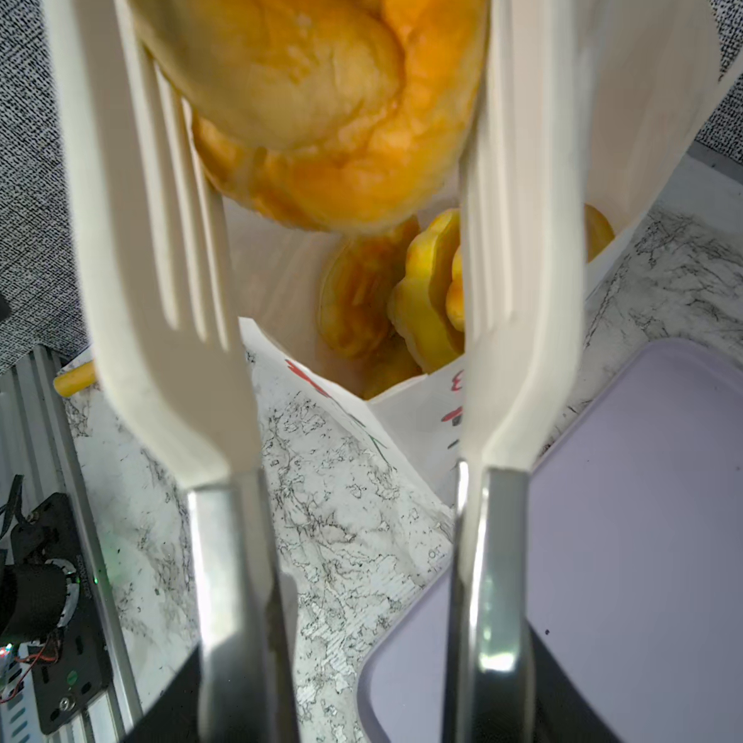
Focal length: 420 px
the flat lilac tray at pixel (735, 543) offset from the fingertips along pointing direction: 149 mm
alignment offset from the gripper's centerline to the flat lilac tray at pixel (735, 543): Right: 250 mm; down: 155 mm
